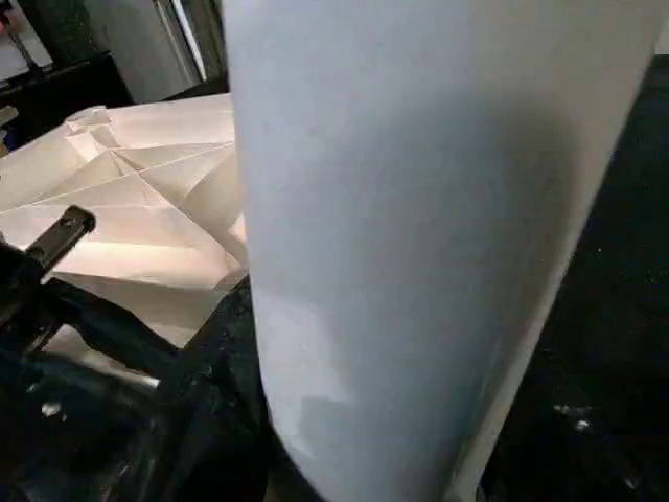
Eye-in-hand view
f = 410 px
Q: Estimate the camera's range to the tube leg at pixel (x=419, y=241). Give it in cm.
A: 5.0
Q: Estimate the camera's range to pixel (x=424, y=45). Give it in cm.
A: 4.2
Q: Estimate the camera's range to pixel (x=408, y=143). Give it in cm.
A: 4.6
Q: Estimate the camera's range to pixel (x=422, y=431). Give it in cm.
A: 6.5
